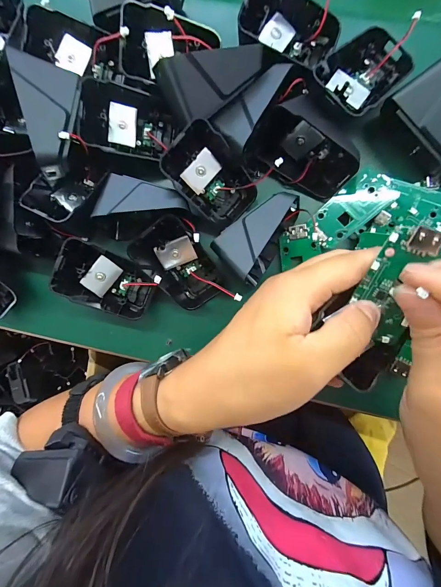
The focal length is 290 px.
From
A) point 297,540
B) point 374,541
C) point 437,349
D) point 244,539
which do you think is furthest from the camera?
point 374,541

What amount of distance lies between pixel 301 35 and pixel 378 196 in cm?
13.1

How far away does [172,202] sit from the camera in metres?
0.198

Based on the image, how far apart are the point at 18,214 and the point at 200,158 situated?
0.469 ft

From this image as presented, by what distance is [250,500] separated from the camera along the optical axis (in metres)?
0.176

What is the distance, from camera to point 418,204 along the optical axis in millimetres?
203

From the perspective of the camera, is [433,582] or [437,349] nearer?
[437,349]

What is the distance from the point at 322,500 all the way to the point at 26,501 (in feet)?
0.653

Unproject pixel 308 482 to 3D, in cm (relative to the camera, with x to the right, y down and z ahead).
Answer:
(6.8, 14.7, 22.1)

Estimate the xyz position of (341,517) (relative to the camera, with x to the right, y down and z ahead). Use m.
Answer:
(0.087, 0.161, 0.205)

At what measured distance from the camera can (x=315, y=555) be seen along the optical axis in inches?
6.56

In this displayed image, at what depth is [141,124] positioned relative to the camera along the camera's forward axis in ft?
0.736

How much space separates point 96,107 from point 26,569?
0.253 metres

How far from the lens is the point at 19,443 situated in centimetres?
21.6

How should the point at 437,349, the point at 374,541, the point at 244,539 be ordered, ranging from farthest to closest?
the point at 374,541 > the point at 244,539 > the point at 437,349

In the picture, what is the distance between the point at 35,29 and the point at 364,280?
28.0 cm

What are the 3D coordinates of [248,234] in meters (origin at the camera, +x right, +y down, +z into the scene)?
(0.019, -0.040, 0.191)

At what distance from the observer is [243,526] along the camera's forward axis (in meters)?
0.156

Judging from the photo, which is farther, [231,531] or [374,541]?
[374,541]

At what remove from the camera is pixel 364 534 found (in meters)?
0.197

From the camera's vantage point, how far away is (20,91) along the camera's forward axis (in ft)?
0.551

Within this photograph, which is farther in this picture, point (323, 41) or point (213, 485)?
point (323, 41)

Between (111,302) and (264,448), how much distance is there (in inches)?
6.56
